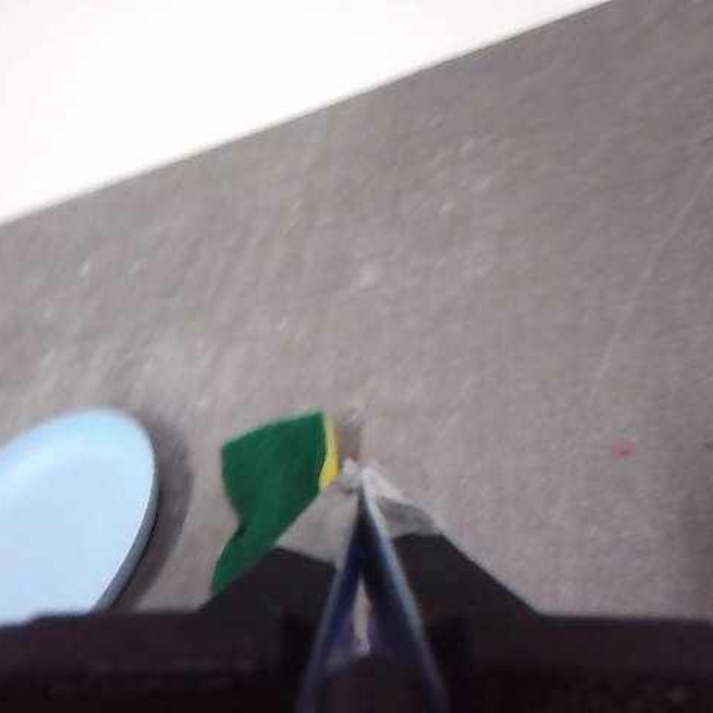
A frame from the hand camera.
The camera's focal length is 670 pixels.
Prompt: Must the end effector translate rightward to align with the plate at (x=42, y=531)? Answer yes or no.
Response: No.

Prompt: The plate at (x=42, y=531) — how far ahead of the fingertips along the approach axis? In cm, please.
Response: 27.8

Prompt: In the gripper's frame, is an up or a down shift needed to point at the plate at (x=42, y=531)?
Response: down

